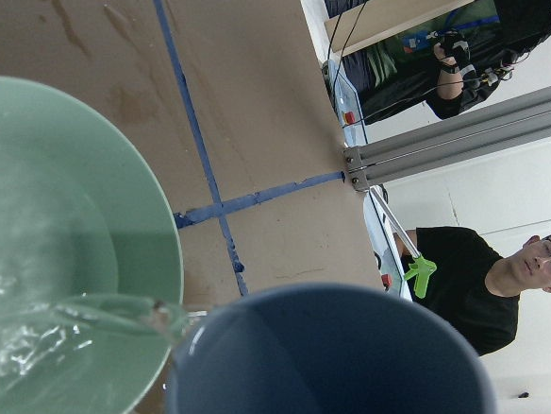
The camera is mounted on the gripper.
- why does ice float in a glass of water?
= ice is less dense than liquid water, so it floats.
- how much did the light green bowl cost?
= can't tell from the photo
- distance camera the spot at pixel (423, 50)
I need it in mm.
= 1480
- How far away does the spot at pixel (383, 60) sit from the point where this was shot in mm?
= 1487
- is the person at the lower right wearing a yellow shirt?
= no, it's black
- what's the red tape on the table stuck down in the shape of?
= a cross, but the tape is blue
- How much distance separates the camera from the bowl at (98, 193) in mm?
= 193
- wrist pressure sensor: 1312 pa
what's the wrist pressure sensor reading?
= 1312 pa
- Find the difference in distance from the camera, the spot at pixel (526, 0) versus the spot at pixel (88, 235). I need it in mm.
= 872
